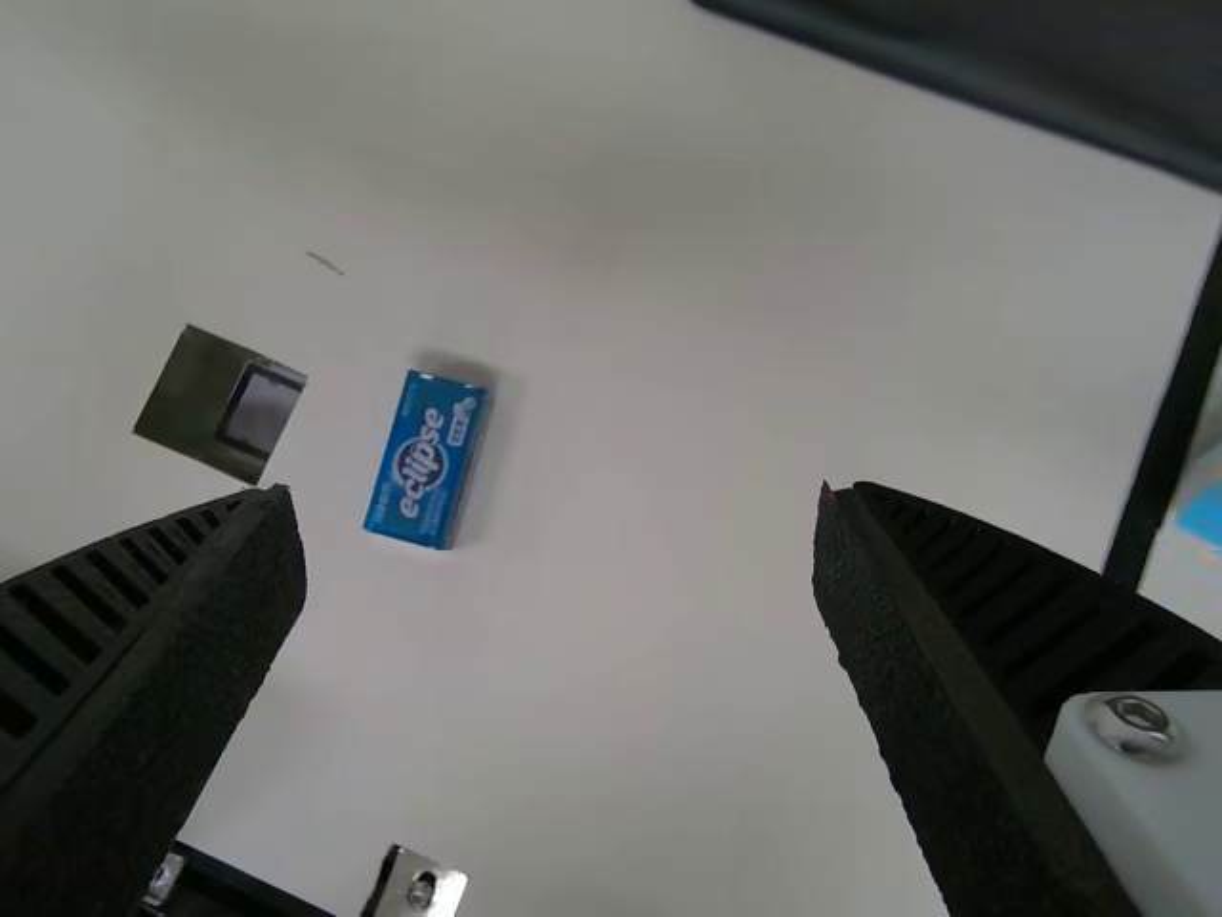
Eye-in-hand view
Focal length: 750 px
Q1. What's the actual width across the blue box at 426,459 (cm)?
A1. That'd be about 3.9cm.

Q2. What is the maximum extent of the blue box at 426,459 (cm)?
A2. 7.6cm or so.

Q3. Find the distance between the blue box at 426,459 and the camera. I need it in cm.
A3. Looks like 34.2cm.

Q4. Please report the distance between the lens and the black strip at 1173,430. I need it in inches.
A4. It's about 14.0in away.

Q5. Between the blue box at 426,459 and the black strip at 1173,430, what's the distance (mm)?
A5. My estimate is 354mm.

